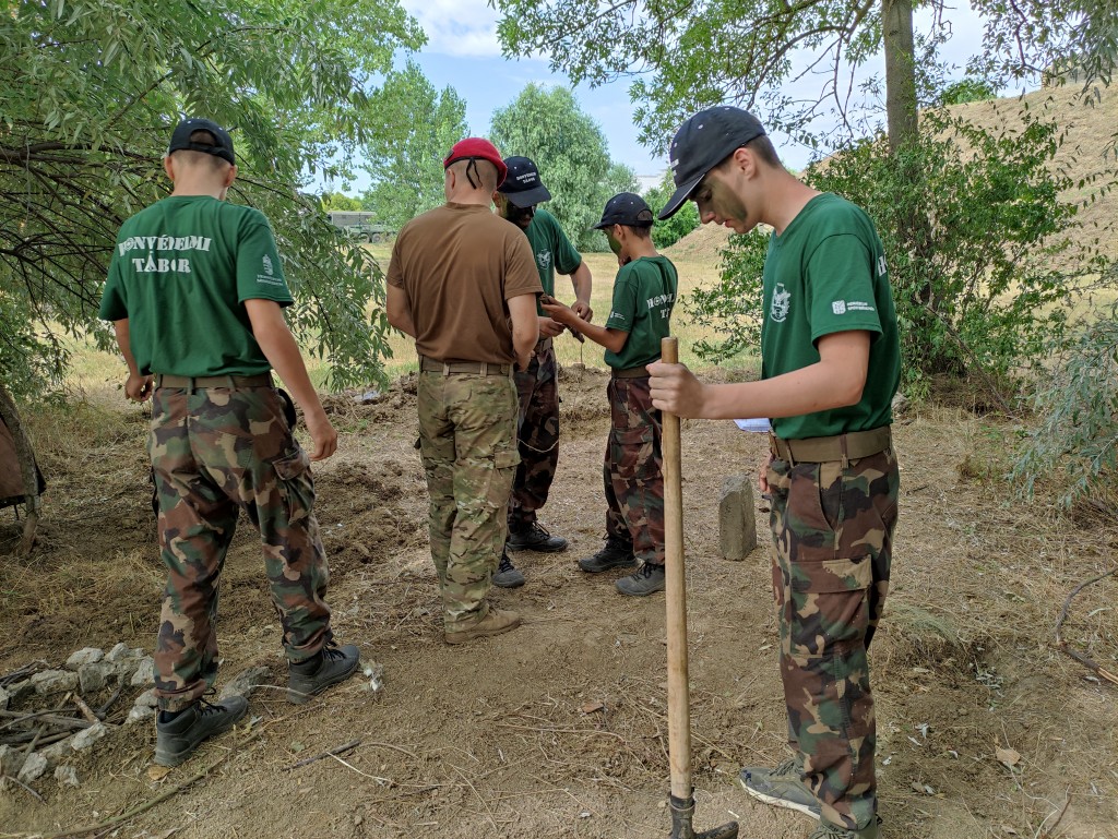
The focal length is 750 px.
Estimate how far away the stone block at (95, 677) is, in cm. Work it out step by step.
Edges: (78, 680), (113, 673)
Actual size ≈ 15.8 cm
Apparent size = √((113 − 78)² + (680 − 673)²) = 36 px
Distance from the camera = focal length × actual size ÷ apparent size = 750 × 15.8 ÷ 36 = 329.2 cm
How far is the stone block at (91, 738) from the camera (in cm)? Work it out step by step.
Edges: (71, 748), (105, 725)
Actual size ≈ 16.0 cm
Apparent size = √((105 − 71)² + (748 − 725)²) = 41 px
Distance from the camera = focal length × actual size ÷ apparent size = 750 × 16.0 ÷ 41 = 292.7 cm
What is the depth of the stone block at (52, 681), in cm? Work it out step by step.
Edges: (32, 684), (78, 676)
Actual size ≈ 20.3 cm
Apparent size = √((78 − 32)² + (684 − 676)²) = 47 px
Distance from the camera = focal length × actual size ÷ apparent size = 750 × 20.3 ÷ 47 = 323.9 cm
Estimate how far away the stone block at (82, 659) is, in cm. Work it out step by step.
Edges: (65, 663), (103, 651)
Actual size ≈ 18.2 cm
Apparent size = √((103 − 65)² + (663 − 651)²) = 40 px
Distance from the camera = focal length × actual size ÷ apparent size = 750 × 18.2 ÷ 40 = 341.2 cm
